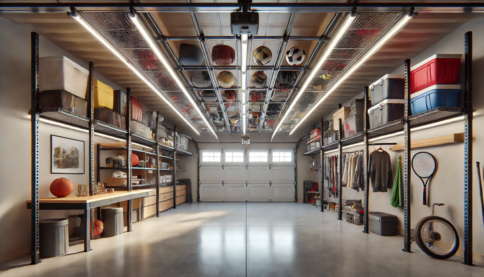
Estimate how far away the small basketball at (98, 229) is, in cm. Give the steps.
Edges: (99, 219), (97, 236)
Real span ≈ 33.7 cm
Apparent span = √((99 - 97)² + (236 - 219)²) = 17 px
Focal length ≈ 290 px
Distance from the camera = focal length × real span / apparent span = 290 × 33.7 / 17 = 574.9 cm
